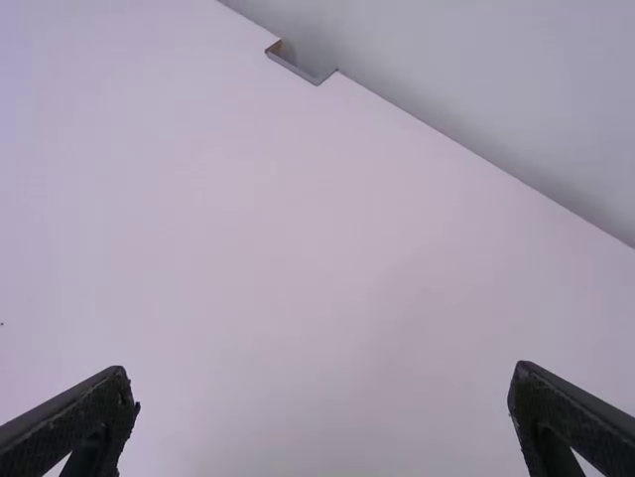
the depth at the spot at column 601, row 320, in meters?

0.275 meters.

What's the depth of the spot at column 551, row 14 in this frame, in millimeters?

262 millimeters.

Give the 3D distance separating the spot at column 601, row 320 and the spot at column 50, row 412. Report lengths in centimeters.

32.5 centimeters.

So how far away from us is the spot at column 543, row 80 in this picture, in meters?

0.291 meters.

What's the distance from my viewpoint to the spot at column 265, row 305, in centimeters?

24.5 centimeters.

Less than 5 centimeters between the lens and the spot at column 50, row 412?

No.

